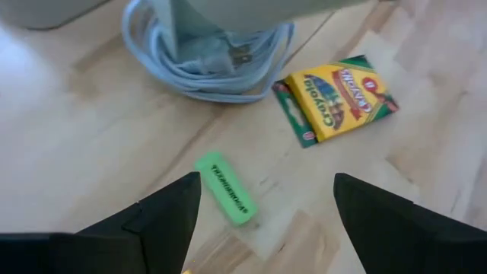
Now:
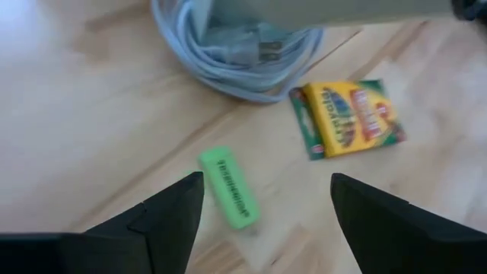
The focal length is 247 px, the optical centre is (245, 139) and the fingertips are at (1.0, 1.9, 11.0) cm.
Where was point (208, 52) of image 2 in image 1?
[184, 67]
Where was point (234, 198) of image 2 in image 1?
[231, 197]
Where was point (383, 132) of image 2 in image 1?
[374, 106]
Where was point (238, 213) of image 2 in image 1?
[238, 210]
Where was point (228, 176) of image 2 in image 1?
[223, 178]
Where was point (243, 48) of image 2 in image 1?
[214, 57]
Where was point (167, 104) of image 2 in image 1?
[158, 123]
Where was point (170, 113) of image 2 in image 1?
[163, 130]
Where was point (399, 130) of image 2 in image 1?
[391, 101]
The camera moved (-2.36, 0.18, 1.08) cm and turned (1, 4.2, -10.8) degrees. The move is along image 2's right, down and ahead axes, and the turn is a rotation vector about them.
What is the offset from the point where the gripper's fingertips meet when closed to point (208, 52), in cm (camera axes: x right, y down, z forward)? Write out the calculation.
Match in image 1: (184, 67)
Lens distortion: small
Without the rotation = (184, 67) rotated by (-1, -4.2, 10.8) degrees = (179, 58)
Disparity in x = 179 - 208 = -29 px
Pixels from centre = 179 - 245 = -66 px
Depth = (focal length * move right - pixels from centre * move ahead) / disparity = (247 * (-2.36) - (-66) * 1.08) / (-29) = (-582.92 - (-71.28)) / (-29) = -511.64 / (-29) = 17.6 cm
Right of the camera = (x - centre x) * depth / focal length = (208 - 245) * 17.6 / 247 = -2.6 cm
Down from the camera = (y - centre y) * depth / focal length = (52 - 139) * 17.6 / 247 = -6.2 cm
Offset = (right, down, depth) - fingertips = (-2.6, -6.2, 17.6) - (1.0, 1.9, 11.0) = (-3.6, -8.1, 6.6) cm
Is that point where the fingertips would close? no
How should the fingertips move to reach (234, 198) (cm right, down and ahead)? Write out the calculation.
Match in image 1: (231, 197)
Lens distortion: small
Without the rotation = (231, 197) rotated by (-1, -4.2, 10.8) degrees = (202, 197)
Disparity in x = 202 - 234 = -32 px
Pixels from centre = 202 - 245 = -43 px
Depth = (focal length * move right - pixels from centre * move ahead) / disparity = (247 * (-2.36) - (-43) * 1.08) / (-32) = (-582.92 - (-46.44)) / (-32) = -536.48 / (-32) = 16.8 cm
Right of the camera = (x - centre x) * depth / focal length = (234 - 245) * 16.8 / 247 = -0.7 cm
Down from the camera = (y - centre y) * depth / focal length = (198 - 139) * 16.8 / 247 = 4.0 cm
Offset = (right, down, depth) - fingertips = (-0.7, 4.0, 16.8) - (1.0, 1.9, 11.0) = (-1.7, 2.1, 5.8) cm
Is that point where the fingertips would close? no
